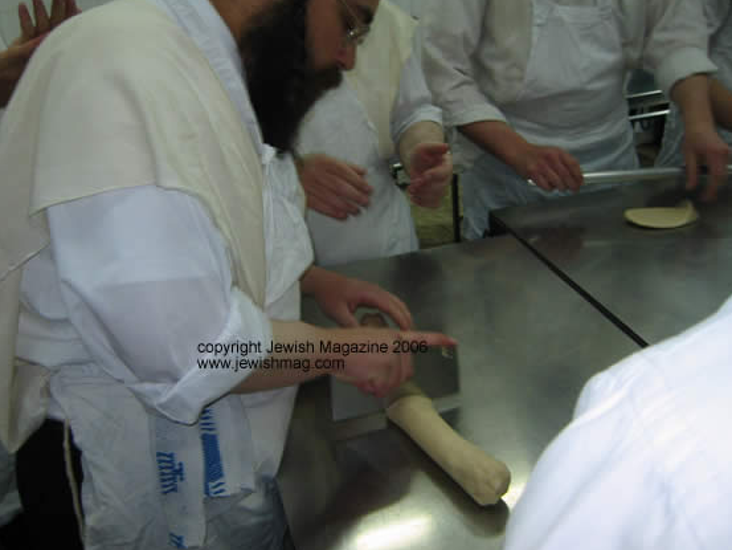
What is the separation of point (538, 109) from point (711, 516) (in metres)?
1.51

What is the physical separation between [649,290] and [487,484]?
632 millimetres

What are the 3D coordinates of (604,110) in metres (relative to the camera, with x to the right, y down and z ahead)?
(0.73, -0.51, 1.64)

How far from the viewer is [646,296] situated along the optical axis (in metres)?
1.05

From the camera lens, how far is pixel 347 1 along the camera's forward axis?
2.63ft

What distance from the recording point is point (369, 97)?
1.41 metres

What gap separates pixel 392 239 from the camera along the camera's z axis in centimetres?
149

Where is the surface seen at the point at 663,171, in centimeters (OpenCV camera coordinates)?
(80, -28, 143)

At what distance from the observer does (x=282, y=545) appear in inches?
35.3

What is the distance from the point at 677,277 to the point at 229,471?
0.95m

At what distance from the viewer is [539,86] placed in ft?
5.00

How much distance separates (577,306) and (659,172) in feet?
2.04

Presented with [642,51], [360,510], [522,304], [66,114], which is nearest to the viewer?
[66,114]

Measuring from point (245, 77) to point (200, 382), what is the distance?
47 cm

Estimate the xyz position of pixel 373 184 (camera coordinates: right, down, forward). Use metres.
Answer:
(0.02, -0.25, 1.47)

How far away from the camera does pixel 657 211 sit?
133 centimetres

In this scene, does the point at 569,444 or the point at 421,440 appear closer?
the point at 569,444

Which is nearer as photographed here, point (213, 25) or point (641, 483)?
point (641, 483)

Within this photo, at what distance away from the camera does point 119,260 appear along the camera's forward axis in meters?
0.54

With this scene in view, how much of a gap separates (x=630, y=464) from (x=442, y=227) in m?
3.21

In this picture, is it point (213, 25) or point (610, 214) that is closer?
point (213, 25)

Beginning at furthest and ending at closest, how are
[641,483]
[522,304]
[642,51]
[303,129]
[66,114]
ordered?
[642,51]
[303,129]
[522,304]
[66,114]
[641,483]

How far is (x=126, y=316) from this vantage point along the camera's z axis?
556mm
